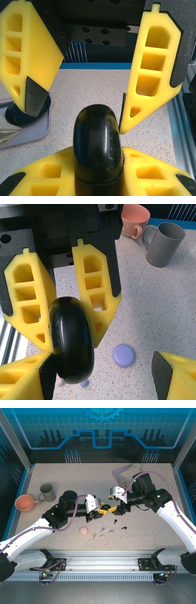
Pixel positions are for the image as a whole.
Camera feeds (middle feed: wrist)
Hey, is the lavender case located at 124,355 within 20 centimeters of your fingertips right now? (Y/N)

N

